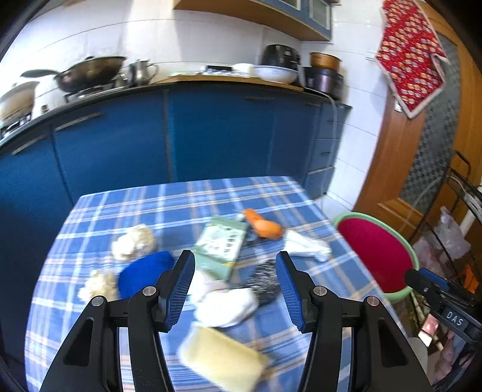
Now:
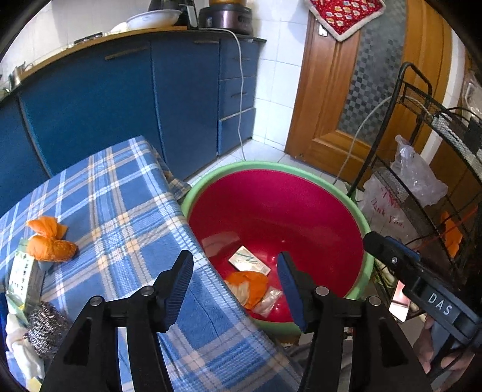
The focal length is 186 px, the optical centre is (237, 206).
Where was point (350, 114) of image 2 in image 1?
[410, 185]
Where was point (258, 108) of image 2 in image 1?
[337, 167]
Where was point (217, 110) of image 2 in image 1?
[309, 164]
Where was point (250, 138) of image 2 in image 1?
[325, 193]
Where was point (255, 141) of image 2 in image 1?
[329, 197]
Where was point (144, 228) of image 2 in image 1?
[322, 235]
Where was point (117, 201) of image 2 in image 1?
[298, 216]
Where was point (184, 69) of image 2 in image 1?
[294, 124]
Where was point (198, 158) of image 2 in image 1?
hidden
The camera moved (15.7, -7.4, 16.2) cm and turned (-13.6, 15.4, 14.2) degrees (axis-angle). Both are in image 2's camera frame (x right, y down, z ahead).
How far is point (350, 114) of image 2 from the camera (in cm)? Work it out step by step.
Same point in image 1: (410, 185)
Lens distortion: too large to triangulate
Depth by eye ≈ 81.7 cm
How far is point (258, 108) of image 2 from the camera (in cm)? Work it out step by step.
Same point in image 1: (337, 167)
Lens distortion: too large to triangulate
Depth by eye ≈ 117.5 cm
